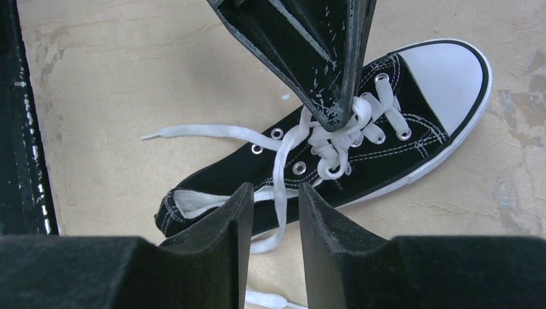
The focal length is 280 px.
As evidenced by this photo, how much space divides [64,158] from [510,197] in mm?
374

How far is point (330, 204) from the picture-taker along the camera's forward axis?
0.640 feet

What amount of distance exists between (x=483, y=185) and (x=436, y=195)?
35 mm

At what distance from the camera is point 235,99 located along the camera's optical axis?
0.801 ft

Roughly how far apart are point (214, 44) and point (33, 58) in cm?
19.1

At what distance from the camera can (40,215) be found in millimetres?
247

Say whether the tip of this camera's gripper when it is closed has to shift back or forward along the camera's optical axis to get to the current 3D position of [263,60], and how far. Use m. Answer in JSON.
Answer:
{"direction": "back", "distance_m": 0.023}

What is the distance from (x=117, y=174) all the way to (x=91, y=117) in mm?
64

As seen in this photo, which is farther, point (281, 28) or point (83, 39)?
point (83, 39)

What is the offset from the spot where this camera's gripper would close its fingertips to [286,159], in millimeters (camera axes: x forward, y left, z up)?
(21, -6, 15)

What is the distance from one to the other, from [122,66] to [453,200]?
1.017 feet

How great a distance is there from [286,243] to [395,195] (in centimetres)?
9.2

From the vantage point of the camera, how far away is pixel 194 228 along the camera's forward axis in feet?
0.287

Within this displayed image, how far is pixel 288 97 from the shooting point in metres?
0.238

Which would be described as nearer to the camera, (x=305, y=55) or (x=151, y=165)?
(x=305, y=55)

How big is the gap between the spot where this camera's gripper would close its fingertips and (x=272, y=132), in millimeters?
62

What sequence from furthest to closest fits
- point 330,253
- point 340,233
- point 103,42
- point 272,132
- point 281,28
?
point 103,42
point 272,132
point 281,28
point 340,233
point 330,253

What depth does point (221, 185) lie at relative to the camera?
0.198 m

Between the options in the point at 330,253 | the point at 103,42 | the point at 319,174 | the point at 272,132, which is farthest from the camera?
the point at 103,42

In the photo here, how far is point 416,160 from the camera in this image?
0.190 m

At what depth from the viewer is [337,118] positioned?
13.5 centimetres

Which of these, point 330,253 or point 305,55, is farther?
point 305,55

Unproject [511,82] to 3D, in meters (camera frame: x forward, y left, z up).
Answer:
(0.217, -0.184, 0.060)

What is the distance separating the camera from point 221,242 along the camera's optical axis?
0.072 m

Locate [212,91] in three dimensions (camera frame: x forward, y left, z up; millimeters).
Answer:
(248, 59, 60)

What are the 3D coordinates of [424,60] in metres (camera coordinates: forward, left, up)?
(0.189, -0.100, 0.067)

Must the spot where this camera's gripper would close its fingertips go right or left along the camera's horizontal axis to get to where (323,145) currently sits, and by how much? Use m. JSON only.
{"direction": "right", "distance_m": 0.030}
